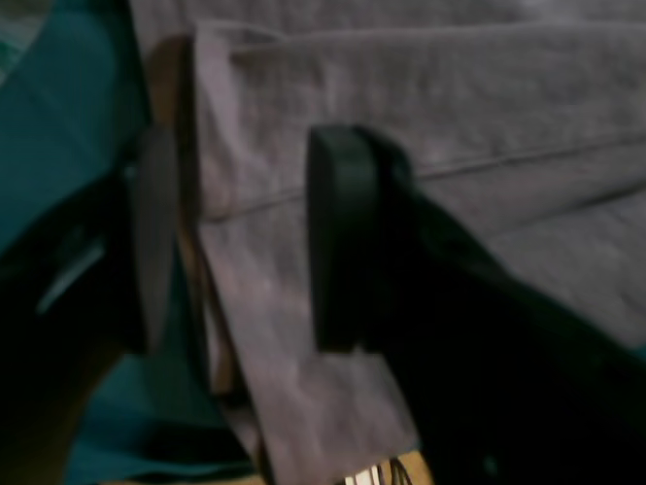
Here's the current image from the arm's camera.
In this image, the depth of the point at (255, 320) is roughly 0.194 meters.
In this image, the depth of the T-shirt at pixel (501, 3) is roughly 0.233 meters.
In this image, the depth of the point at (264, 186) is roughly 0.203 meters.
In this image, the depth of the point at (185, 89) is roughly 0.202 meters.
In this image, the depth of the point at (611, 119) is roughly 0.243 meters.
